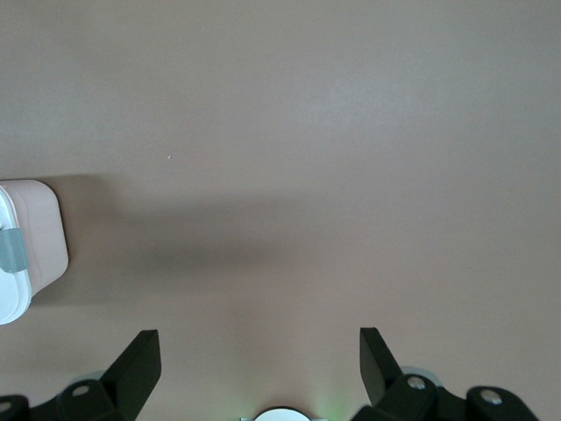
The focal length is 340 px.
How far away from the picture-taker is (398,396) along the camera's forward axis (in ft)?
0.326

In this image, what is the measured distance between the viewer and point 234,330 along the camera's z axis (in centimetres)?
67.5

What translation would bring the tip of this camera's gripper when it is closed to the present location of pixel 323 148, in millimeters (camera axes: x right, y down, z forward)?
(83, -170, 430)

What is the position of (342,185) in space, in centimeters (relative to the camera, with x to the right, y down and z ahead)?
(10.6, -4.7, 60.5)

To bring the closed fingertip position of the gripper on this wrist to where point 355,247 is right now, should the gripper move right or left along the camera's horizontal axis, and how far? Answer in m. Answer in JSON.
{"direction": "right", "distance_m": 0.145}

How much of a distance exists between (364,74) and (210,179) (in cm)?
32.2

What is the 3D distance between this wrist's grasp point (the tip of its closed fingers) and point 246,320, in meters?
0.532

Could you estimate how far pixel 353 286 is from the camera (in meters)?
0.642

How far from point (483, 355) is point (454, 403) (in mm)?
686

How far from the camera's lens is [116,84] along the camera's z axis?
593mm

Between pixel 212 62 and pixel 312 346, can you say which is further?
pixel 312 346

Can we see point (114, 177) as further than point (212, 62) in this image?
Yes

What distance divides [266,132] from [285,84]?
8.5 centimetres

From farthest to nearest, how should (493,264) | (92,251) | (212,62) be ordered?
1. (92,251)
2. (493,264)
3. (212,62)

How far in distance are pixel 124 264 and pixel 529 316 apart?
781 millimetres

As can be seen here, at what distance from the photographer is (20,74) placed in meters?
0.600

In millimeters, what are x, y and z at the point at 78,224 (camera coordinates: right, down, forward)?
(-394, 24, 650)

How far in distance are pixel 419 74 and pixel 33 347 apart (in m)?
0.927

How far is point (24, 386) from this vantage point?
0.734 m

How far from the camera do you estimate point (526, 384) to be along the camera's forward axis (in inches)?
26.04

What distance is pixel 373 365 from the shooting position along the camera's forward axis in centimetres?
12.5

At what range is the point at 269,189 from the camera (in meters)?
0.615

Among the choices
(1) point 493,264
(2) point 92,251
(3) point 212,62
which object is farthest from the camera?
(2) point 92,251

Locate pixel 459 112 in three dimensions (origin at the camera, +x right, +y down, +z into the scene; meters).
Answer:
(0.299, -0.167, 0.569)

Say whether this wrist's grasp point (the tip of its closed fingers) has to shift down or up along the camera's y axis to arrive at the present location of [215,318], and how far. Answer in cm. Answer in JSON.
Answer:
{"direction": "down", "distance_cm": 15.3}

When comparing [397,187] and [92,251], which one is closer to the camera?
[397,187]

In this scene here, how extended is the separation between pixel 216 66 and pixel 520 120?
0.523 m
